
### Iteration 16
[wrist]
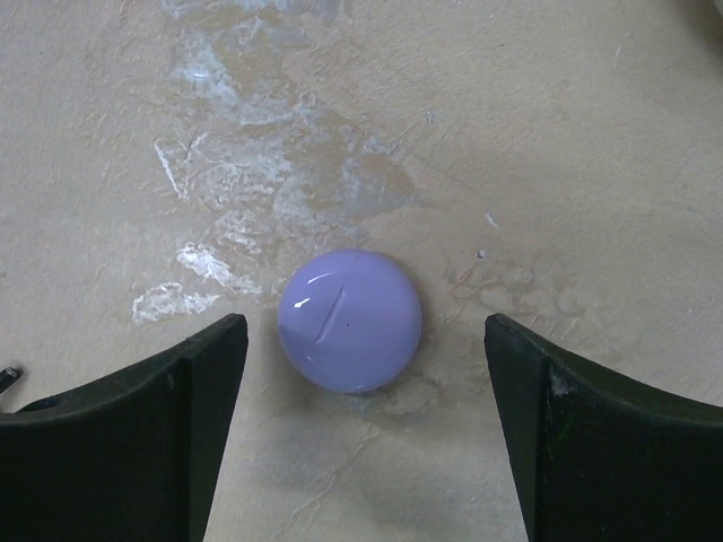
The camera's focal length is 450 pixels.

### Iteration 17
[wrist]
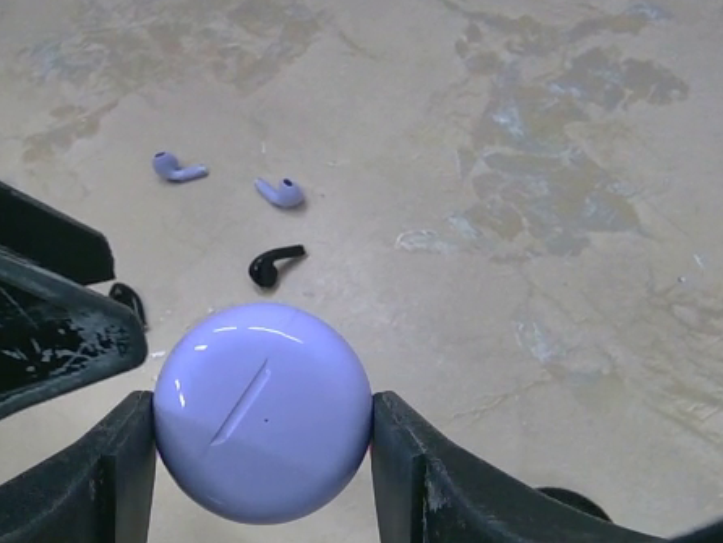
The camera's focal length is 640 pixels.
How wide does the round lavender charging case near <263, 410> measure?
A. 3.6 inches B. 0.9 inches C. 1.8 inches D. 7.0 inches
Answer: C
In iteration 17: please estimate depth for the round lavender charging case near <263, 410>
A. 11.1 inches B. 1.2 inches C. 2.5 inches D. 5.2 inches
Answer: D
